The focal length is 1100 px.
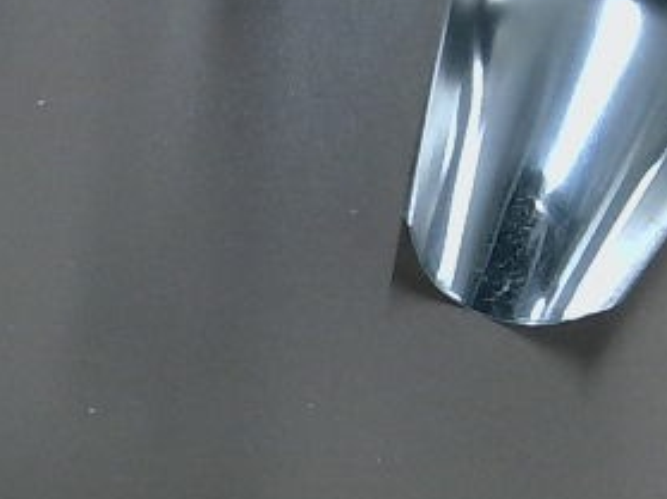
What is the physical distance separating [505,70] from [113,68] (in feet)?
0.42

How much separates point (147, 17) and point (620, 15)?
0.496 feet

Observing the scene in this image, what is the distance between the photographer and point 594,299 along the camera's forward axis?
34.2 centimetres

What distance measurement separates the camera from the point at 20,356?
13.72 inches

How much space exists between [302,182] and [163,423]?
91mm

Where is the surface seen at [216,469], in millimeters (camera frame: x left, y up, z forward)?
(37, -70, 345)

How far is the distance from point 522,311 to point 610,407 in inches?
1.69

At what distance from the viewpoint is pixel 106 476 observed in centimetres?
34.2

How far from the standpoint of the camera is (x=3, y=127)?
0.36 m

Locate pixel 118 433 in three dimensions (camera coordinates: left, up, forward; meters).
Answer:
(0.069, -0.059, 0.345)

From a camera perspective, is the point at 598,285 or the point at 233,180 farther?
the point at 233,180

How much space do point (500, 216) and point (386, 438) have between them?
7.8 centimetres

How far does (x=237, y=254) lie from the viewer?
0.36 m

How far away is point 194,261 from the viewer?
359mm

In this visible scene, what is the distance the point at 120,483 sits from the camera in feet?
1.12

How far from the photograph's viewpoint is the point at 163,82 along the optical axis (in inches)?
14.61

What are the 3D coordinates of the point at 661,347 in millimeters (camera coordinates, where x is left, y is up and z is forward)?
(-103, -32, 361)

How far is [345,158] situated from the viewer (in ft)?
1.21

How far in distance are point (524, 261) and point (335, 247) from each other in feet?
0.20
